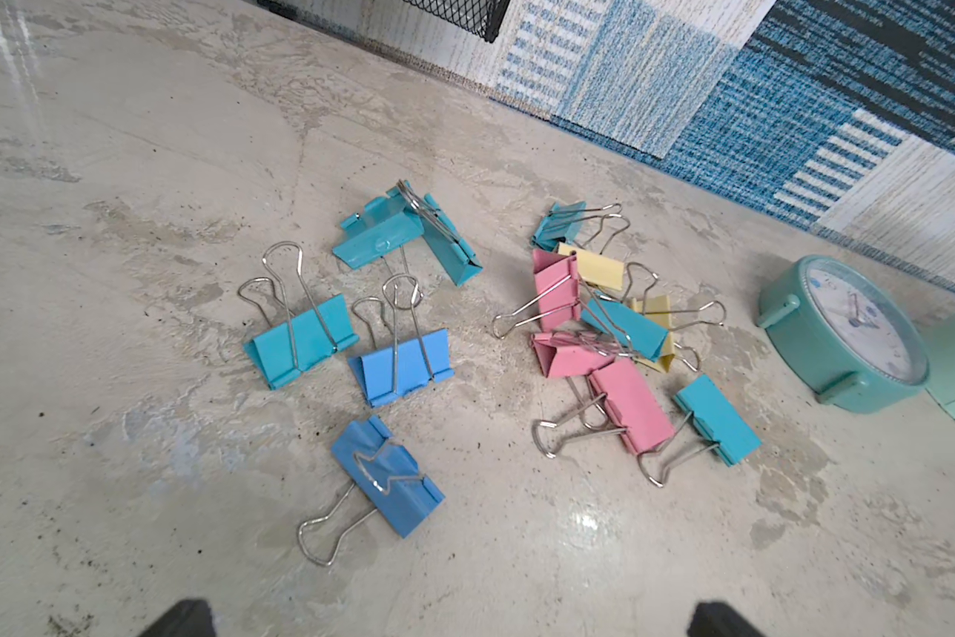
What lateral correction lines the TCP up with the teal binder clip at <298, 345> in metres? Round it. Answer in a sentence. That's 0.07 m to the left.
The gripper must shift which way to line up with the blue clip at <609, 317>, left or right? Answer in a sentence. The answer is right.
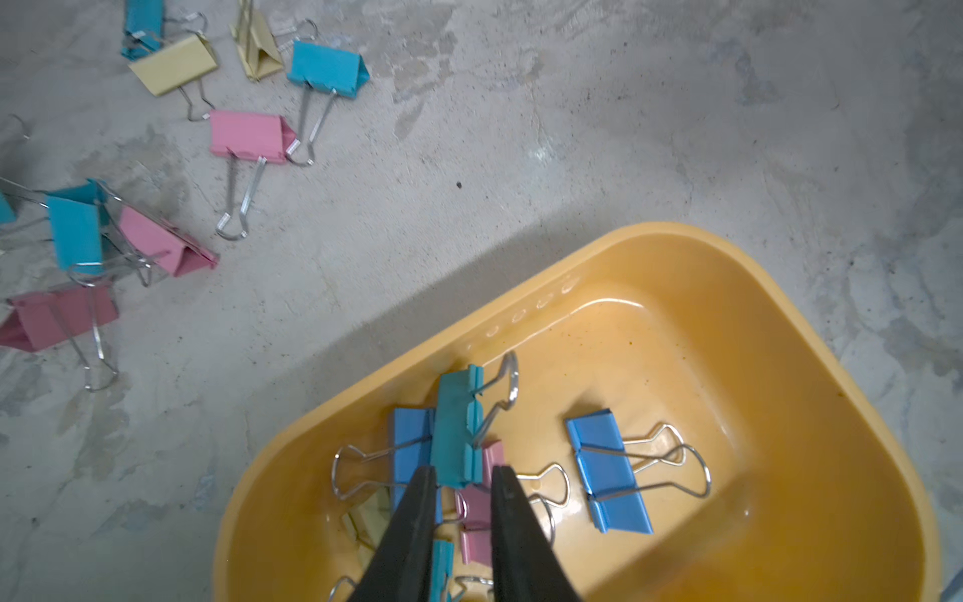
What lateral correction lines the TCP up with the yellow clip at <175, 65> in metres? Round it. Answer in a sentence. That's 0.21 m to the left.
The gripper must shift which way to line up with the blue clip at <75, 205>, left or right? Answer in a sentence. The answer is left.
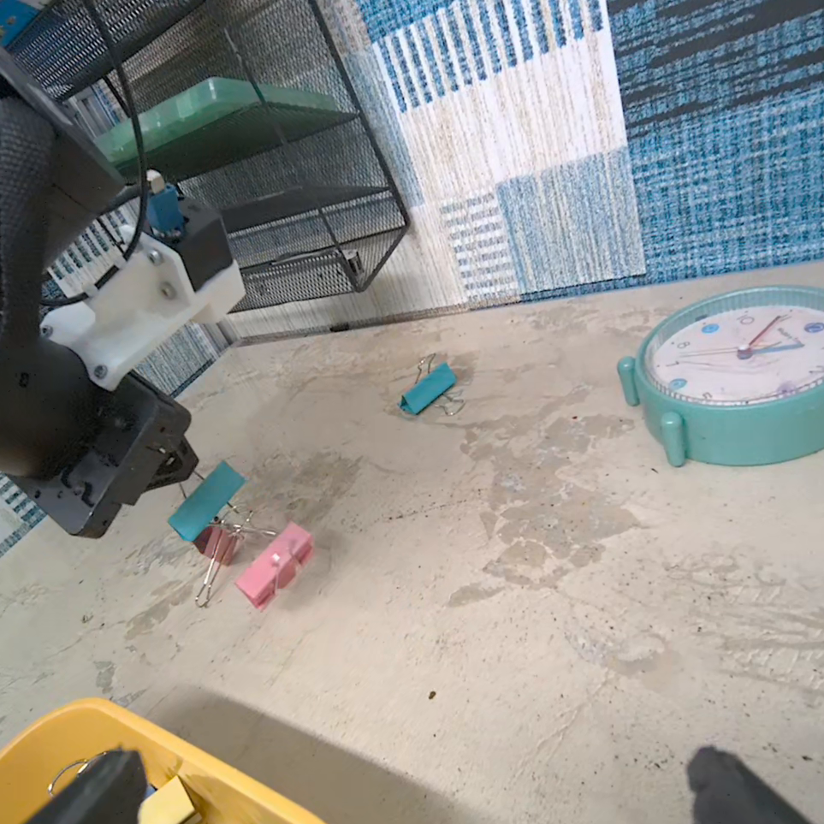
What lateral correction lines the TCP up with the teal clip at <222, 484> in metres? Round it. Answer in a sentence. That's 0.13 m to the left.
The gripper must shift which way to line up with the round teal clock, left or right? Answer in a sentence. The answer is right.
